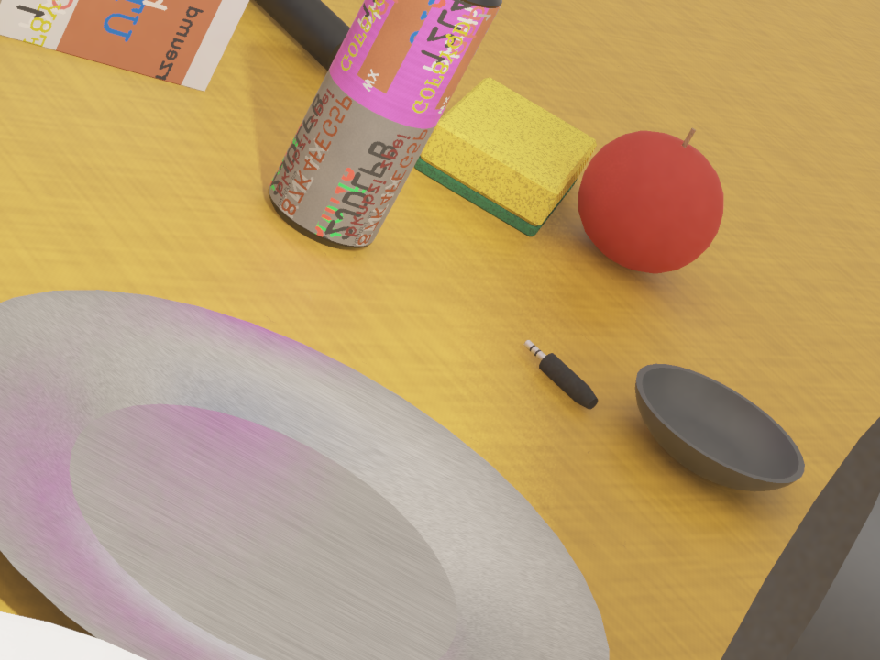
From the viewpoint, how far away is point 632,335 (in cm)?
112.4

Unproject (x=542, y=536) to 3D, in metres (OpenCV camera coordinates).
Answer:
(0.038, 0.077, 0.870)

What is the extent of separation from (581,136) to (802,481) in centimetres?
26.2

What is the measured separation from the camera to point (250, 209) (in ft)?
3.392

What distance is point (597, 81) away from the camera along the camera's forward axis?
1.450 metres

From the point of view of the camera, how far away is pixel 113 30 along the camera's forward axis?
3.558 feet

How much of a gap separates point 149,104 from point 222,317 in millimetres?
215

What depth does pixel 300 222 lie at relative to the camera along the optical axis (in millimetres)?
1032

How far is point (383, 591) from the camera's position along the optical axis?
31.68 inches

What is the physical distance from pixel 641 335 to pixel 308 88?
0.218 m

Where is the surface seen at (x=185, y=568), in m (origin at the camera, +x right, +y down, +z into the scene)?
(-0.082, 0.077, 0.758)

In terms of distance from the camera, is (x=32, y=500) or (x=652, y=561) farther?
(x=652, y=561)

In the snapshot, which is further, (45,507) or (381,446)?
(381,446)

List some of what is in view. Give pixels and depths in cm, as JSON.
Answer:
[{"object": "plug", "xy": [564, 377], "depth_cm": 102.5}, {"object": "plate", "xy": [258, 499], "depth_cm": 81.7}]

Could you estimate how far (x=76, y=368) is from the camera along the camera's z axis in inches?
32.34

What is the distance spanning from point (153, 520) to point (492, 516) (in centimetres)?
15.0

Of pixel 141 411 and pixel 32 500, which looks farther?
pixel 141 411

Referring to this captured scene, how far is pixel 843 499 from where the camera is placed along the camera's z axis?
0.563 meters
